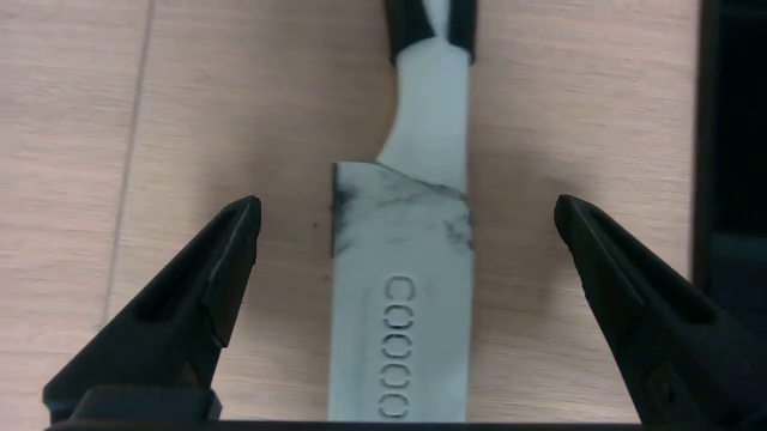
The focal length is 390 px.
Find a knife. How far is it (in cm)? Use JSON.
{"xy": [403, 253], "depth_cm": 12.5}
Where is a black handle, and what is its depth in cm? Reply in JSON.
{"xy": [409, 24], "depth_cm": 13.5}
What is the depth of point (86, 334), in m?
0.143
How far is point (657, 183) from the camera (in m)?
0.148
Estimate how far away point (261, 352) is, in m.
0.142
